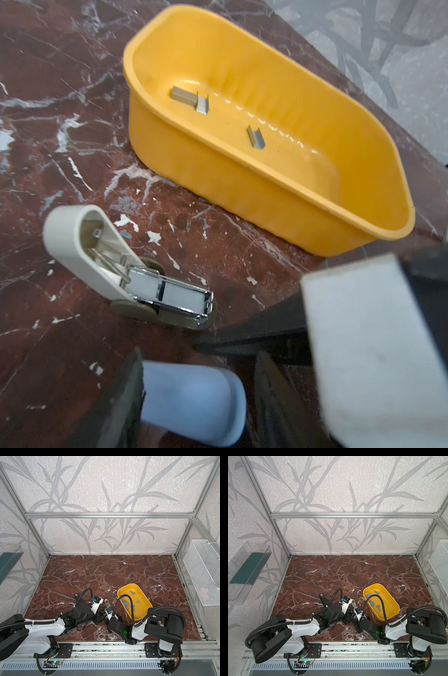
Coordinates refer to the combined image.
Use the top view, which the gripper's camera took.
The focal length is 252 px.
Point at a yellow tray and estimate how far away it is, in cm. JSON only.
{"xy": [228, 181], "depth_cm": 18.0}
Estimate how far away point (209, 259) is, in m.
0.191
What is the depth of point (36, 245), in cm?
15.4
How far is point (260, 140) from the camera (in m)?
0.274
